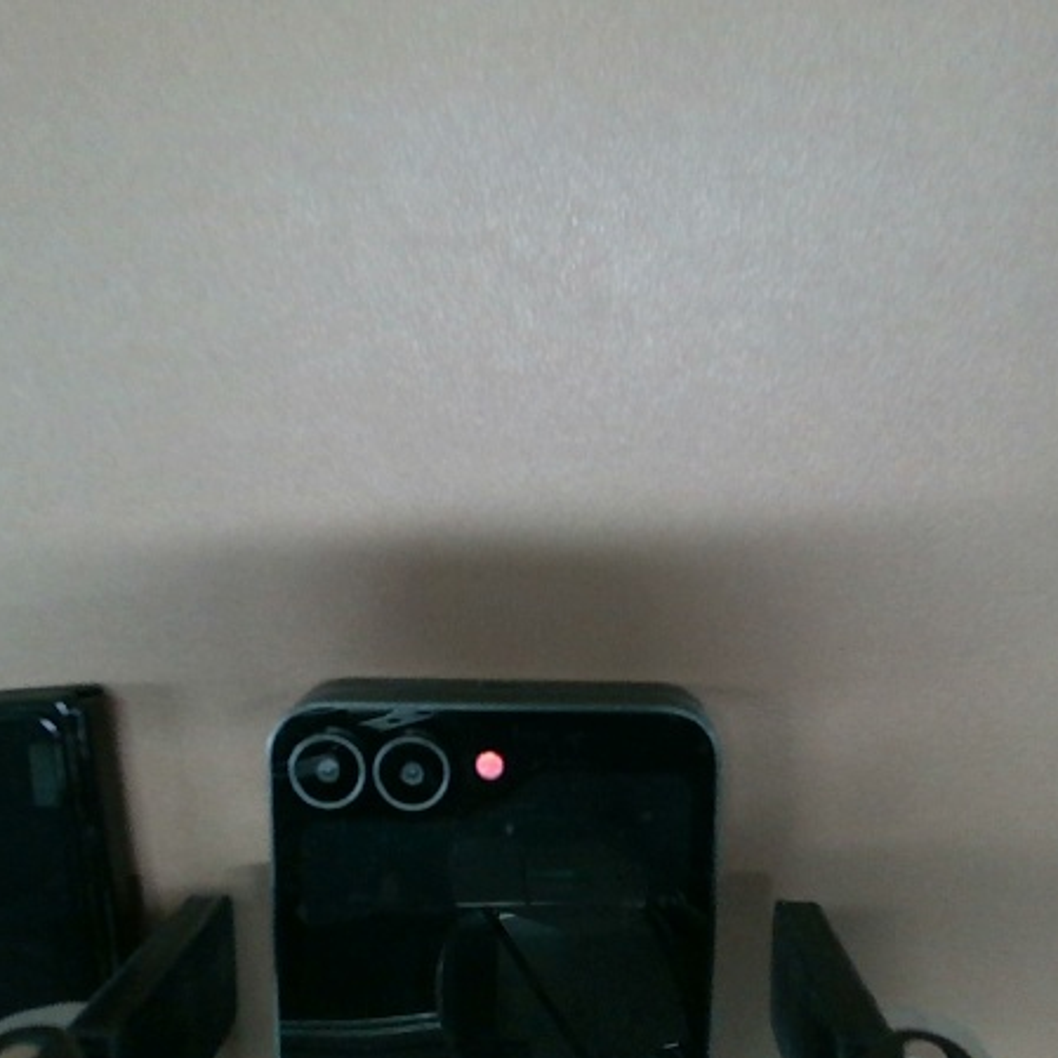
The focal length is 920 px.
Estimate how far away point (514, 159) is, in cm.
14.3
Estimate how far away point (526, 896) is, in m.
0.138
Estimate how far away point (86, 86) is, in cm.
14.2
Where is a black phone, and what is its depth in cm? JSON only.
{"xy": [496, 847], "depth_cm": 13.7}
